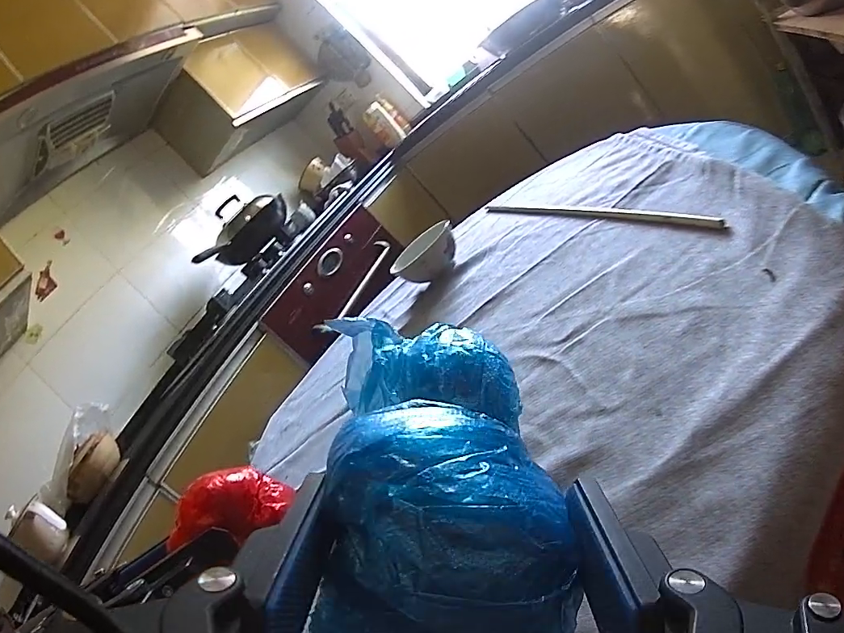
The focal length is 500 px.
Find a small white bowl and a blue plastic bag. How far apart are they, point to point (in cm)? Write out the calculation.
Small white bowl: at (430, 255), depth ≈ 71.2 cm
Blue plastic bag: at (452, 554), depth ≈ 9.5 cm
Difference in the image plane ≈ 18.5 cm
Depth difference = 71.2 − 9.5 = 61.7 cm
Total distance = √(difference in the image plane² + depth difference²) = √(18.5² + 61.7²) = 64.4 cm
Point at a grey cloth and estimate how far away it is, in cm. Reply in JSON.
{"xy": [708, 375], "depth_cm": 26.1}
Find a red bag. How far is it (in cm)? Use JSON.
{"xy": [241, 499], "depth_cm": 19.8}
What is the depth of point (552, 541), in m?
0.10
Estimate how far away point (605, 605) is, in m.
0.08
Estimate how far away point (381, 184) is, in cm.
158.0
